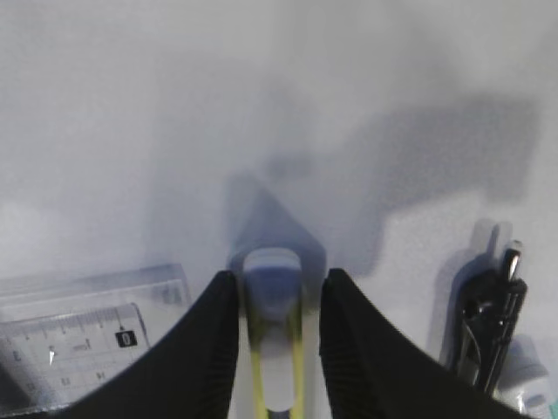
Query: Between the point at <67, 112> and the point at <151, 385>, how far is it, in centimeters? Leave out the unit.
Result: 6.9
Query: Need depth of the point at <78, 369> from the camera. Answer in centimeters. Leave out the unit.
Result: 11.8
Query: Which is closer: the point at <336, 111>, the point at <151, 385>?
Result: point at <151, 385>
